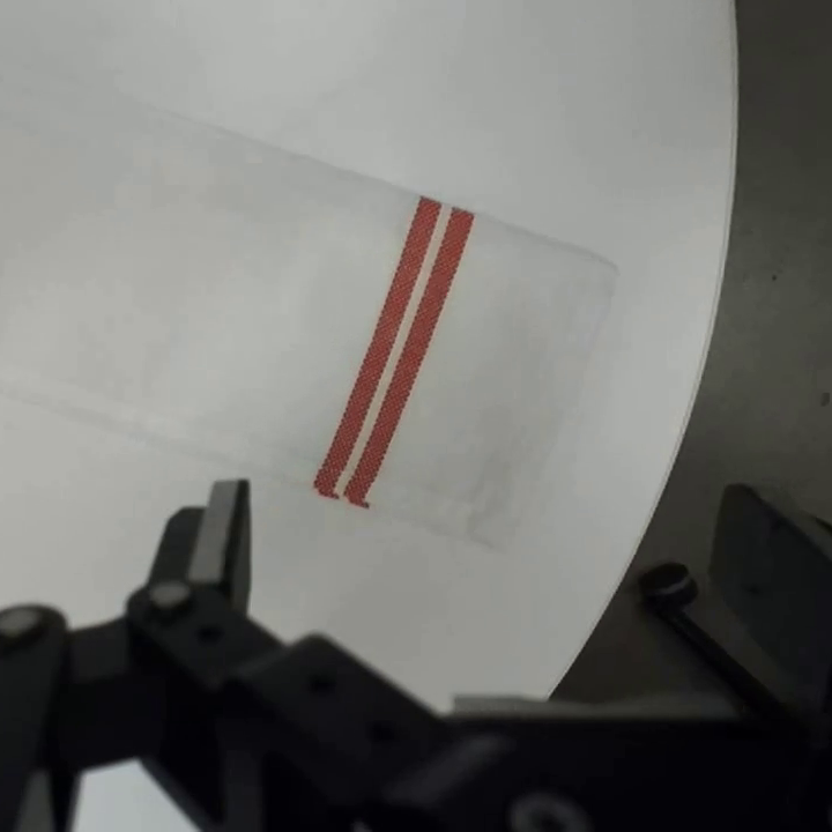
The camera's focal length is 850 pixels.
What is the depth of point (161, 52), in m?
0.361
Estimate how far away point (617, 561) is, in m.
0.384
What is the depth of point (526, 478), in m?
0.383
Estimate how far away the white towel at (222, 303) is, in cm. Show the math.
Actual span ≈ 13.8 cm
Edge pixels: (177, 441), (273, 149)
Apparent span = √((273 − 177)² + (441 − 149)²) = 307 px
Depth = focal length × actual span ÷ apparent span = 850 × 13.8 ÷ 307 = 38.2 cm
